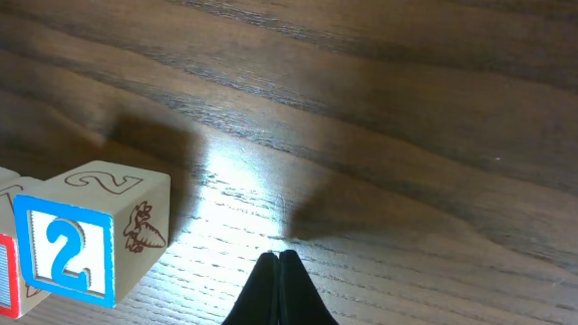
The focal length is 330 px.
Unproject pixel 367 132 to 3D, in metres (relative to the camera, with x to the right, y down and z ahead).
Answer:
(0.022, -0.008, 0.093)

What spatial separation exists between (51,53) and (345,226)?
0.358ft

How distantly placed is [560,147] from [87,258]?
127 millimetres

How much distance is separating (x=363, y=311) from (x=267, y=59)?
8.7 cm

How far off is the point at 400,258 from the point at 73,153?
115 mm

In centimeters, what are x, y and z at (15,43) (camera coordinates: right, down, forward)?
(-9.0, -3.9, 10.1)

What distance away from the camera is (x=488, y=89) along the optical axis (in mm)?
86

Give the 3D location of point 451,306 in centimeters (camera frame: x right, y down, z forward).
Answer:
(5.1, 4.6, 10.6)

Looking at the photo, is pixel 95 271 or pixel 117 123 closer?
pixel 95 271

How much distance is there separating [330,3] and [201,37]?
0.122 ft

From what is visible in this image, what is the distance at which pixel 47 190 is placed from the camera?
8.4cm

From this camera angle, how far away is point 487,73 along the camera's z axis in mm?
84

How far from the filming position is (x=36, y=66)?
0.102 metres

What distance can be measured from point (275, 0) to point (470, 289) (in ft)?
0.338

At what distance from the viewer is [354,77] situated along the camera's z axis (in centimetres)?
8.9

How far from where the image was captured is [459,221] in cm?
9.7

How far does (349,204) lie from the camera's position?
0.100 m

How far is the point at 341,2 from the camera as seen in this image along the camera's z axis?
0.084 metres

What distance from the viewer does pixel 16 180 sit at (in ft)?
0.361
